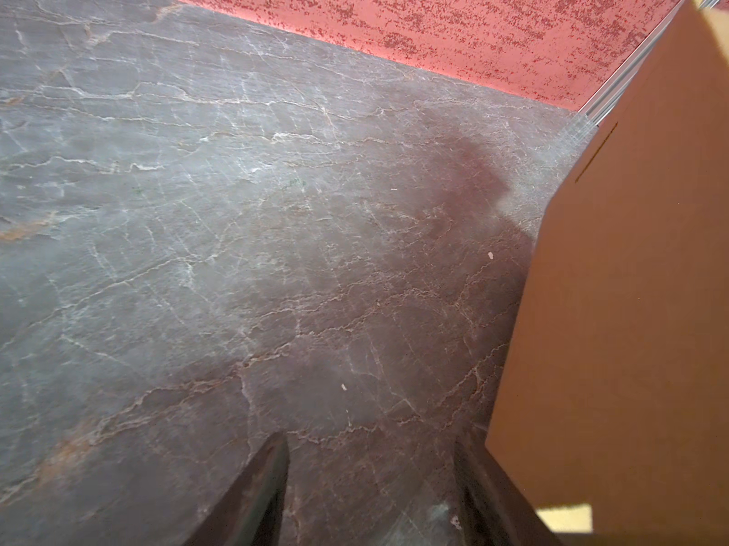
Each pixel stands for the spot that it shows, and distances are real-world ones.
Between pixel [263, 180] and pixel [409, 318], the distance is 132 millimetres.
Checking pixel [263, 180] against pixel [32, 204], the farther from the camera turns out to be pixel [263, 180].
The range from the camera to pixel [397, 374] is 176 millimetres.
The distance from the camera to pixel [409, 318] is 200 millimetres.
Depth-wise, of pixel [221, 434] and pixel [81, 97], the nearer is pixel [221, 434].
The actual distance between pixel [397, 374] and pixel [484, 180] is close to 233 millimetres.
